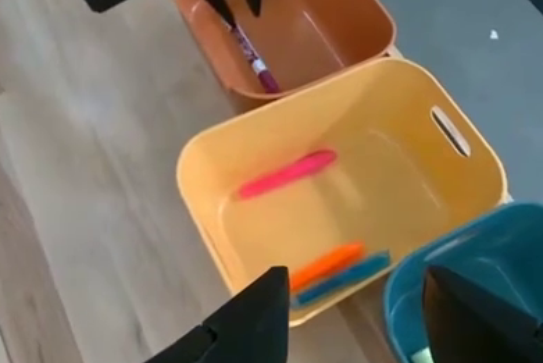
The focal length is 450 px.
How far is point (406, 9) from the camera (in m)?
1.60
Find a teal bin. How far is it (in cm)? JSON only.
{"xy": [518, 276], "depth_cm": 35.4}
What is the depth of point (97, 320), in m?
0.33
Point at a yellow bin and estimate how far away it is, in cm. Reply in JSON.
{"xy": [213, 194], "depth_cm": 35.0}
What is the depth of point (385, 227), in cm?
37.1
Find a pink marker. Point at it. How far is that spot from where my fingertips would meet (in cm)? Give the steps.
Where the fingertips would meet: at (360, 283), depth ~ 10.9 cm
Pink marker: at (286, 175), depth ~ 37.5 cm
Forward = object depth - fingertip depth = 37.5 - 10.9 = 26.6 cm
Right of the fingertips ~ -3.5 cm
Down from the fingertips ~ -4.4 cm
Straight-line distance = sqrt(forward**2 + right**2 + down**2) = sqrt(26.6**2 + (-3.5)**2 + (-4.4)**2) = 27.2 cm
